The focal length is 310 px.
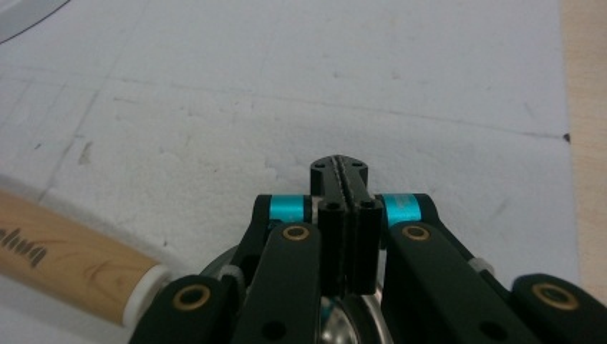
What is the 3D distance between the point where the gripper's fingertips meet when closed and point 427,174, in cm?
3.7

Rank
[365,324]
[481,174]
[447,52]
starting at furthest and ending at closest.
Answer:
[447,52] > [481,174] > [365,324]

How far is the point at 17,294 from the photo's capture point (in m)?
0.112

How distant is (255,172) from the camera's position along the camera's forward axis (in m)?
0.121

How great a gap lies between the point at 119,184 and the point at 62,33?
0.102 meters

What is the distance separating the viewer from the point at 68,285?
94mm

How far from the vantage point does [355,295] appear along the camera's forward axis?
82mm

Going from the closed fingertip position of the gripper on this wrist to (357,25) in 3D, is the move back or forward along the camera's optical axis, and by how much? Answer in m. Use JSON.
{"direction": "forward", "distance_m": 0.031}

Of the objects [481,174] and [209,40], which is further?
[209,40]

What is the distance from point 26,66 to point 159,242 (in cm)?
12.6

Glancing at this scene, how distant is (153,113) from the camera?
0.137m

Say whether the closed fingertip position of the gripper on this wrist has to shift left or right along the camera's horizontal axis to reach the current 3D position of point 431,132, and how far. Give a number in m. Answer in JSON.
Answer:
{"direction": "right", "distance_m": 0.040}

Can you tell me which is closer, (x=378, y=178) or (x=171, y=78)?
(x=378, y=178)

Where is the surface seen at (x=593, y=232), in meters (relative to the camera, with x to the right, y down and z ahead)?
(0.094, 0.020, 0.100)

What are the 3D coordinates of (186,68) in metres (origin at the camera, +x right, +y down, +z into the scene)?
(-0.054, -0.048, 0.145)

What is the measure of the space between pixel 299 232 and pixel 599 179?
0.109 metres

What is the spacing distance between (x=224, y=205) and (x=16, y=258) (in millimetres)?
65

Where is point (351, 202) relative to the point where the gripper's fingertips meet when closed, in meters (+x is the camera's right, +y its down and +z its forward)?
(0.003, 0.001, -0.035)

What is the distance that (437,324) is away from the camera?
0.050 m

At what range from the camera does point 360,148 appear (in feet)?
0.393

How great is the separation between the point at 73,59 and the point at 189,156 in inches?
3.56

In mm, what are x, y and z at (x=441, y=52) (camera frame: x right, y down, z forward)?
(59, -51, 132)

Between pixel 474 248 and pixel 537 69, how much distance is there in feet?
0.262

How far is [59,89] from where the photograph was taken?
149 millimetres

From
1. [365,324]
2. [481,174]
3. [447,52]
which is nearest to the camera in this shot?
[365,324]

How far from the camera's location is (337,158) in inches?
3.83

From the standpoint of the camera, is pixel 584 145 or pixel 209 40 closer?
pixel 584 145
